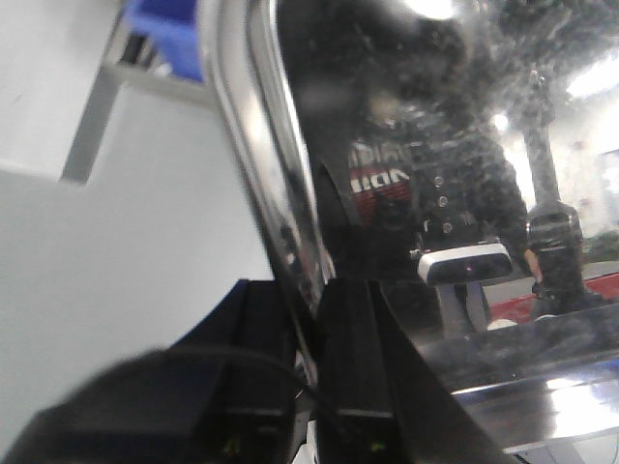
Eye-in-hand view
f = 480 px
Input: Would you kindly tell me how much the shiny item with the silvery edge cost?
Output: I'm sorry, but the price can't be told from the photo.
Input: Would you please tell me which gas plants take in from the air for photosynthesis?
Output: Plants take in carbon dioxide for photosynthesis.
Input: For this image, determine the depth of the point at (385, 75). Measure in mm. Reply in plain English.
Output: From the viewpoint of this photo, the point at (385, 75) is 157 mm away.
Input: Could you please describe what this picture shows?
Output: It is a close-up, partly blurred view of a glossy dark surface with a curved silvery edge and reflections in it, beside a plain grey area, with dark gripper parts at the bottom and a patch of blue near the top.
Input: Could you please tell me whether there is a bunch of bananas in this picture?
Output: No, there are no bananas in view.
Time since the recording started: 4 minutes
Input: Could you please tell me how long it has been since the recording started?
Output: It has been 4 minutes since the recording started.
